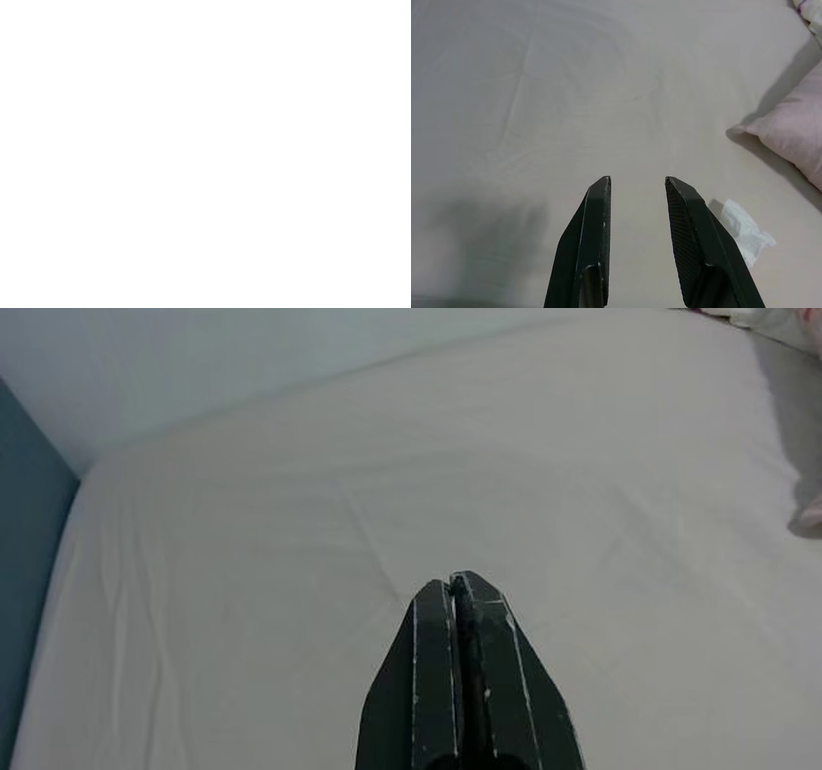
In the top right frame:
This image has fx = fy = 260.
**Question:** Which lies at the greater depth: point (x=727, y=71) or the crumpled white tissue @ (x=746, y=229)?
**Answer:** point (x=727, y=71)

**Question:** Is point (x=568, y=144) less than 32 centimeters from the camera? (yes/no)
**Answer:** no

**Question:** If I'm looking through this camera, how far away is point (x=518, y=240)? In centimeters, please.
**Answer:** 33.3 centimeters

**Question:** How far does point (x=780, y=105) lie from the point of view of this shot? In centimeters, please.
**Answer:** 39.5 centimeters

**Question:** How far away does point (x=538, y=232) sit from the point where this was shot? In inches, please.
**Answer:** 13.4 inches

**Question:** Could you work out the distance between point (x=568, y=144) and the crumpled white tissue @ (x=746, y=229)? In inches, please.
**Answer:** 10.9 inches

